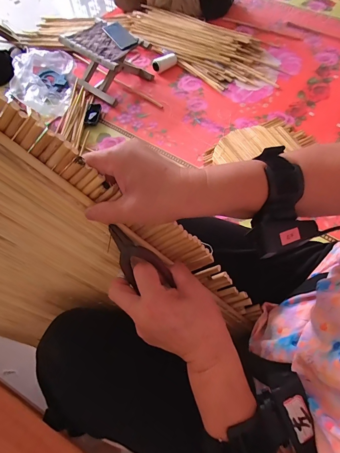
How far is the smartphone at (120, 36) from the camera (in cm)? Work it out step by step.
Edges: (110, 23), (132, 47)
Real span across the line of sight ≈ 12.2 cm
Span in the image = √((132 - 110)² + (47 - 23)²) = 33 px
Focal length ≈ 280 px
Depth = focal length × real span / span in the image = 280 × 12.2 / 33 = 103.5 cm
